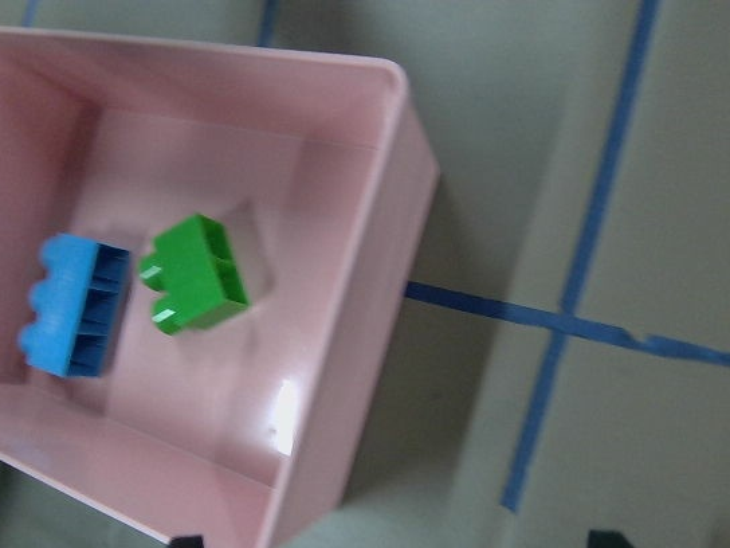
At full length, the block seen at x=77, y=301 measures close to 9.2 cm.
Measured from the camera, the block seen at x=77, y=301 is 42.2 cm away.
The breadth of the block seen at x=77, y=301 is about 6.2 cm.
